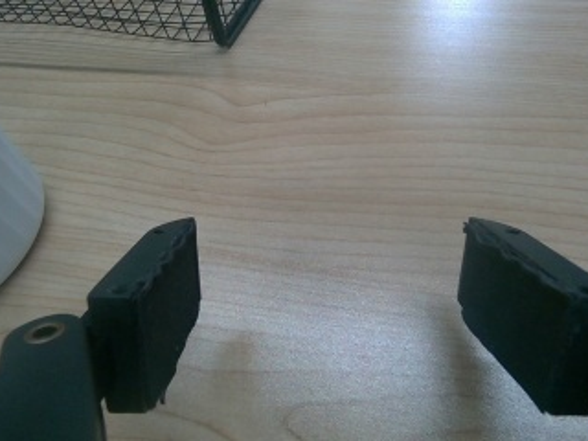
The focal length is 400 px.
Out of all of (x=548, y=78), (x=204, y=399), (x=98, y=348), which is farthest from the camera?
(x=548, y=78)

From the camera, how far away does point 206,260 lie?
13.3cm

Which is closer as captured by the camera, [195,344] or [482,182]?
[195,344]

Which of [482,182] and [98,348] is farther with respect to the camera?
[482,182]

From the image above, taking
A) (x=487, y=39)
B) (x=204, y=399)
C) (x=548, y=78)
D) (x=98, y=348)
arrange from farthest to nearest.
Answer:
(x=487, y=39) > (x=548, y=78) > (x=204, y=399) > (x=98, y=348)

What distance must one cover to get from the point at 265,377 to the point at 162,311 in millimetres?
47

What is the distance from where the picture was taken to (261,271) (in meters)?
0.128

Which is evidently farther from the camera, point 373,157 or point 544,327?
point 373,157

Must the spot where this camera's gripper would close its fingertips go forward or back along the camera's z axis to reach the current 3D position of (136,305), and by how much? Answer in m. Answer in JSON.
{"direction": "back", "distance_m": 0.050}

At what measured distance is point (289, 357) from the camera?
0.364 feet

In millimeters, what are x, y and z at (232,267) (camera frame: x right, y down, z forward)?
(-20, 15, 130)

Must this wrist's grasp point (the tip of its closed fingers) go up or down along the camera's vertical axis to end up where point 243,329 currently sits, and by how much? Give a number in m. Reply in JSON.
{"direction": "down", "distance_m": 0.026}

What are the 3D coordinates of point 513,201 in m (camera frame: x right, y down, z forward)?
(0.073, -0.006, 0.132)

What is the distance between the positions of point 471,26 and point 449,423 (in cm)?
18.1

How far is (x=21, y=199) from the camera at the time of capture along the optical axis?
13.5 centimetres

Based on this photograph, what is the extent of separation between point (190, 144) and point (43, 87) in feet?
0.337

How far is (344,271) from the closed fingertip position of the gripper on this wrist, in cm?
1.7

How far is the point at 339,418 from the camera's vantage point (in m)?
0.100

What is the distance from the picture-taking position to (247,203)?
0.477ft

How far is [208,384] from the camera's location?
0.109m

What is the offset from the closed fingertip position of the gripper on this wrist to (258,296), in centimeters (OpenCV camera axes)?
(-2.0, 1.7, 1.1)

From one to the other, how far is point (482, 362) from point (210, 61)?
17.9 centimetres

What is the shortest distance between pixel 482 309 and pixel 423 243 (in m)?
0.043

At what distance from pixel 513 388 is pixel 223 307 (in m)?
0.082

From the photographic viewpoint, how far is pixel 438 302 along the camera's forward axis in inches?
4.54

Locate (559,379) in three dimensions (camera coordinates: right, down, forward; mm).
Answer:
(45, 27, 67)

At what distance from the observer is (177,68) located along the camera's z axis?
0.202 metres
